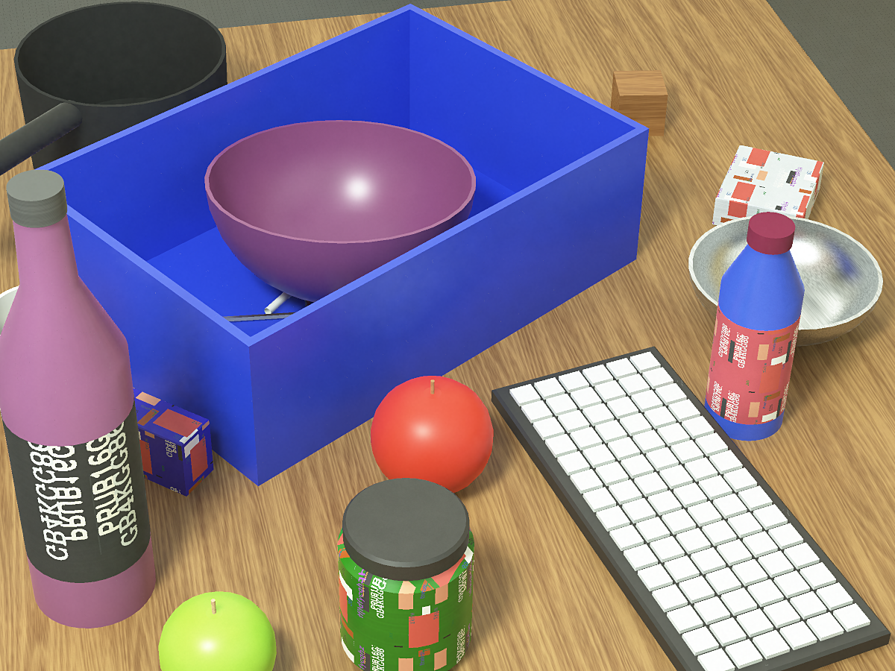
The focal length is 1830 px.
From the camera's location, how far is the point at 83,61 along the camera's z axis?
1568mm

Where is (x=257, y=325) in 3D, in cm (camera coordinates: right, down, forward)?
(-14.1, -0.7, 135.8)

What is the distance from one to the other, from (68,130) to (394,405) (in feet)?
1.31

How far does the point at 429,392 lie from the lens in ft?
3.90

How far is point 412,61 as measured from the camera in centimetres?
152.6

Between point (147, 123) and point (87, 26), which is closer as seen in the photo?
point (147, 123)

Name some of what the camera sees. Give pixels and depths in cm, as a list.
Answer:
- jar (406, 577): 103.7 cm
- cube (641, 98): 155.2 cm

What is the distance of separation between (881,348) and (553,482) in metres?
0.30

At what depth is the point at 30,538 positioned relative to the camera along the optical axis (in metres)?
1.09

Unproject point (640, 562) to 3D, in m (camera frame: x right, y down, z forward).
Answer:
(0.121, 0.143, 1.153)

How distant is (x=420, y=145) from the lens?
4.651 feet

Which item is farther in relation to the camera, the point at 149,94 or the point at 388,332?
the point at 149,94

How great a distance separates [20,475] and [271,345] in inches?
7.37

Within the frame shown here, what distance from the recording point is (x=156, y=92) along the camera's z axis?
1601 mm

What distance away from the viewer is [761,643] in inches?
43.38

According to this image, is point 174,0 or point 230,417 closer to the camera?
point 230,417

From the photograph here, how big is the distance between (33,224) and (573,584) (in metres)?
0.42

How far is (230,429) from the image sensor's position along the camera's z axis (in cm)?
122.0
